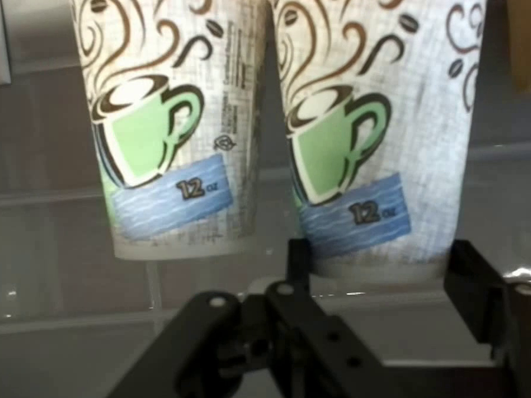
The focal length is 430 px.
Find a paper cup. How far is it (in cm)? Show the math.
Location: (172, 52)
Edge pixels: (93, 130), (257, 130)
Apparent size = 257 − 93 = 164 px
Actual size ≈ 6.2 cm
Distance from the camera = focal length × actual size ÷ apparent size = 430 × 6.2 ÷ 164 = 16.3 cm
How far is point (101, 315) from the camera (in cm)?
34.4
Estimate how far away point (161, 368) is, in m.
0.091
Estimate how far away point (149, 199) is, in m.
0.159
